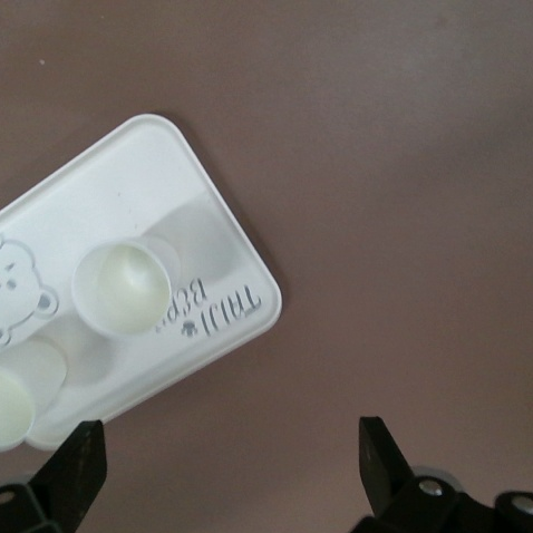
### What is the fingertip distance to the tray at (132, 167) (cm)? Digits only.
28.6

